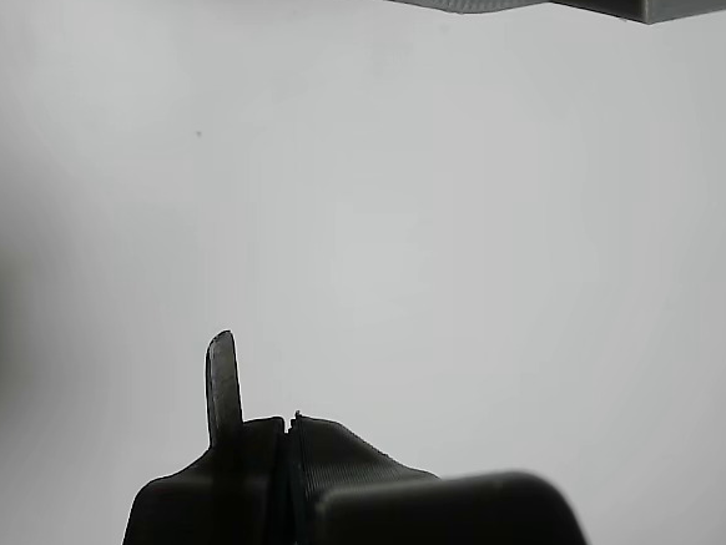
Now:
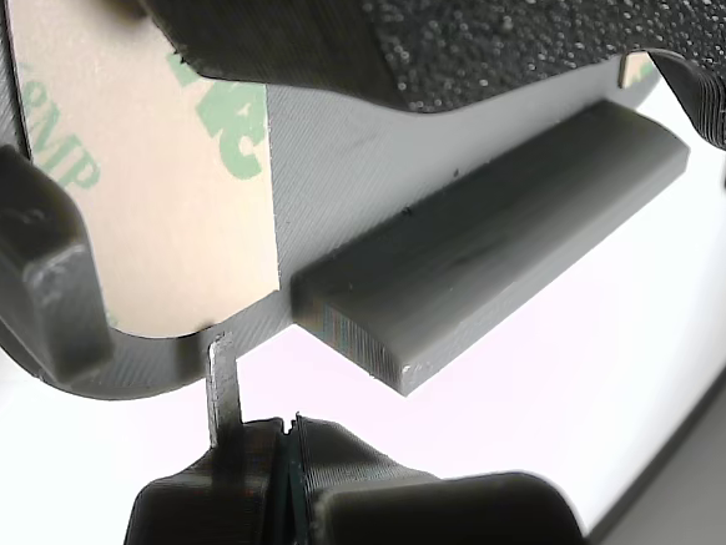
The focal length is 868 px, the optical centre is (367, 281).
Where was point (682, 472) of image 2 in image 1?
out of view
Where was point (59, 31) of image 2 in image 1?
out of view
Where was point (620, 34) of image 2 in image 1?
out of view
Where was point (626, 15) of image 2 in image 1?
out of view
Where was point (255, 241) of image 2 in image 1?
out of view
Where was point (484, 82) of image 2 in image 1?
out of view
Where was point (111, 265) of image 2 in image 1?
out of view
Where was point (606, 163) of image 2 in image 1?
out of view
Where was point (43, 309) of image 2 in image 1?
out of view
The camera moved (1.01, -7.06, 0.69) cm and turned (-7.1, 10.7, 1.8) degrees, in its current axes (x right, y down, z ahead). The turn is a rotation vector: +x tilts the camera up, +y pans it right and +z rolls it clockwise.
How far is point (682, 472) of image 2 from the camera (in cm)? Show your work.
Same point in image 1: out of view, so can't triangulate
Depth by eye ≈ 77.7 cm
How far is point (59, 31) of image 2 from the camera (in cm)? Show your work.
Same point in image 1: out of view, so can't triangulate
Depth by eye ≈ 7.4 cm
